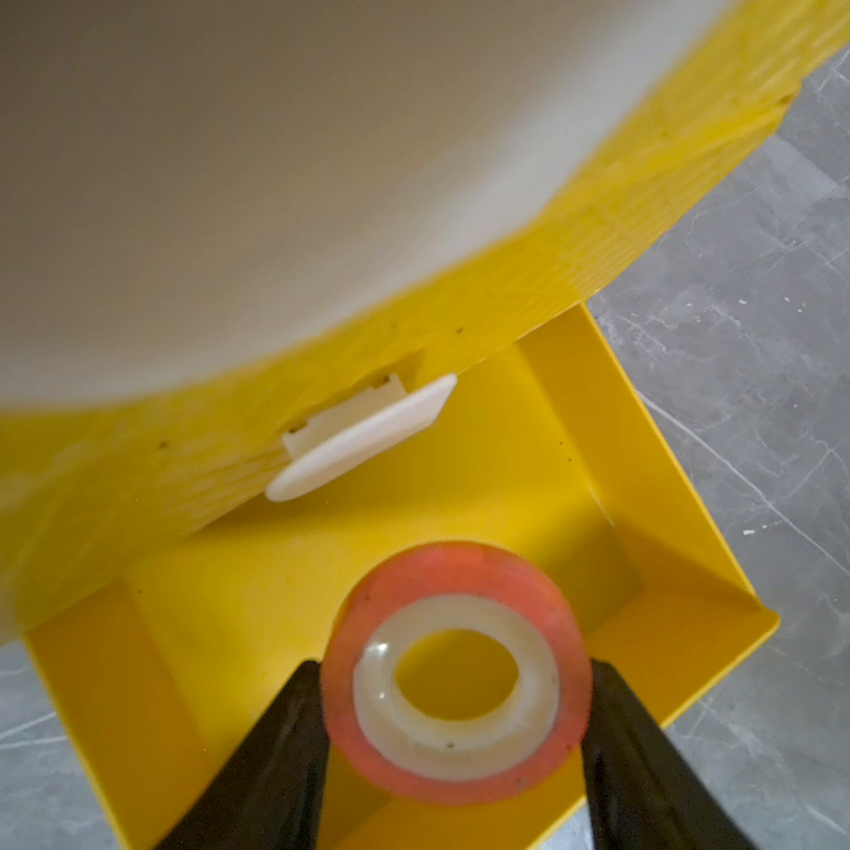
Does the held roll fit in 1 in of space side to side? No.
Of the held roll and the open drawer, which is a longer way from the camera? open drawer
